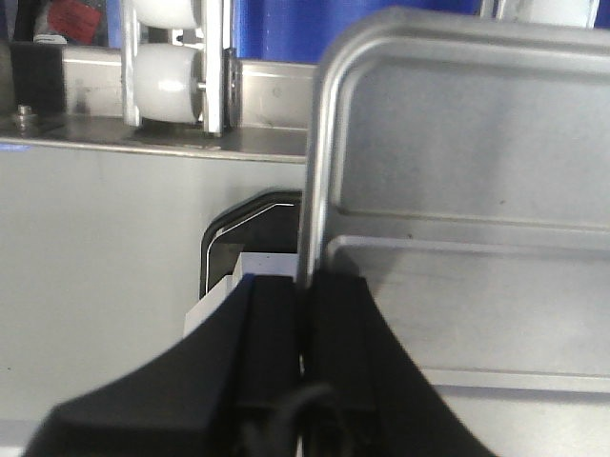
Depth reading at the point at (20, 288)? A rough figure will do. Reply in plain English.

Seen from the camera, the point at (20, 288) lies at a depth of 965 mm.

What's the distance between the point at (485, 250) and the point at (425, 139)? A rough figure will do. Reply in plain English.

The distance separating the point at (485, 250) and the point at (425, 139) is roughly 34 mm.

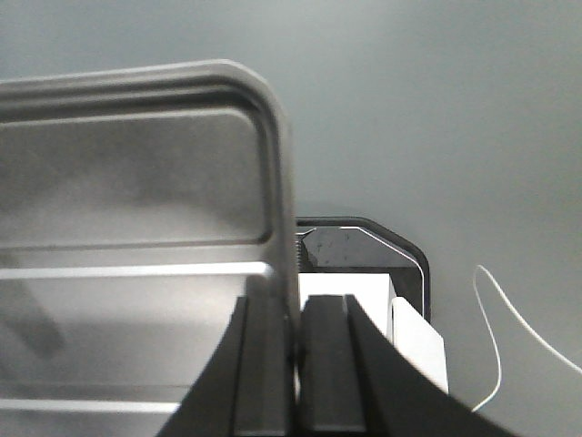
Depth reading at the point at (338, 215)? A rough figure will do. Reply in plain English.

Seen from the camera, the point at (338, 215) lies at a depth of 1016 mm.

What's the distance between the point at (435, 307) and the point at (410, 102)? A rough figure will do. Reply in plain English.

The distance separating the point at (435, 307) and the point at (410, 102) is roughly 595 mm.

